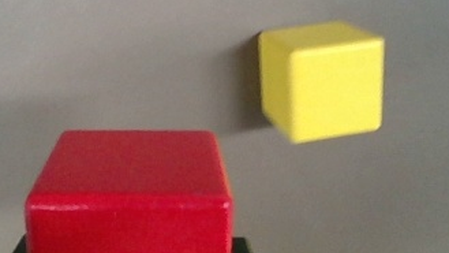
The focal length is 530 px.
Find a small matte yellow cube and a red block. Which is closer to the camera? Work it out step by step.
Small matte yellow cube: at (322, 69), depth: about 26.2 cm
Red block: at (128, 209), depth: about 12.9 cm
Comparison: 12.9 < 26.2
Closer: red block
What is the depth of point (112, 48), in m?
0.30
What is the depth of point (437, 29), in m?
0.32
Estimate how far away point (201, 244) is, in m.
0.13
